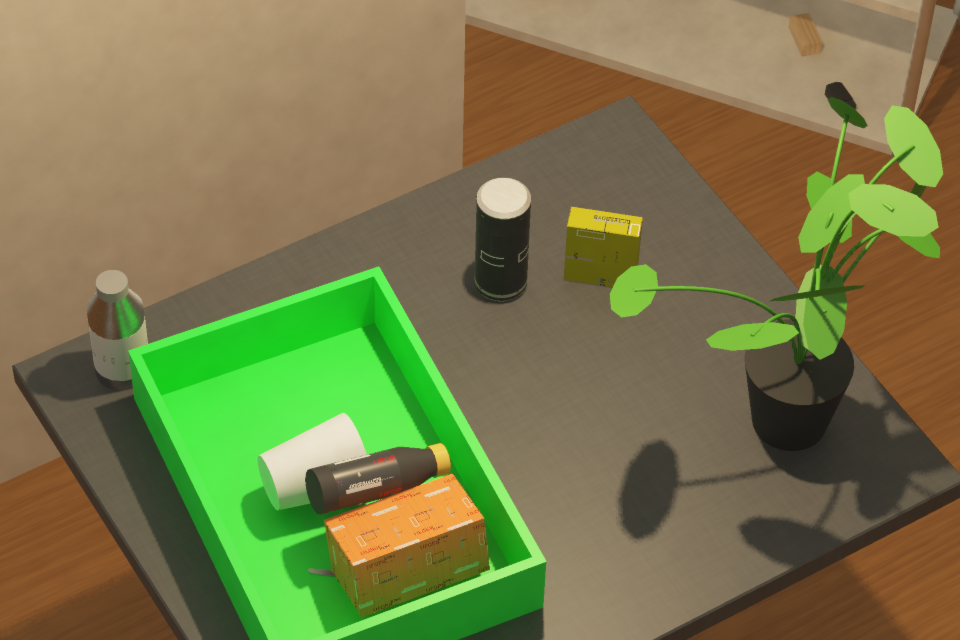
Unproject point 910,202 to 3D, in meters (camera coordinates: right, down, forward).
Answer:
(0.368, -0.100, 2.440)

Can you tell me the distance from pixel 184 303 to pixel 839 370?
65.7 cm

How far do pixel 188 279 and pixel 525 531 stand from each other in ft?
3.201

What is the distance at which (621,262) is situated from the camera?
2.846 m

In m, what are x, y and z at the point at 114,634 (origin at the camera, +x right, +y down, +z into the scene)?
(-0.435, 0.375, 3.404)

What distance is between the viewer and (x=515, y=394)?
279.1cm

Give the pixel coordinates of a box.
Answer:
(600, 246)

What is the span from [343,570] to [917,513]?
1.833ft

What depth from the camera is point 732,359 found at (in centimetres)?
282.4

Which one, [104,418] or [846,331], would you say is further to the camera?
[846,331]

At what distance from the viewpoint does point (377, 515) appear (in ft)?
8.561

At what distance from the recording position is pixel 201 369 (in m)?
2.775

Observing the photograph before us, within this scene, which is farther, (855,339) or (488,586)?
(855,339)

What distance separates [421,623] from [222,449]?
0.301m

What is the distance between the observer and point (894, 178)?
3.887 m

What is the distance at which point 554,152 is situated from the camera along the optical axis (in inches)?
117.85

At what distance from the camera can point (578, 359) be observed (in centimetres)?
282.0
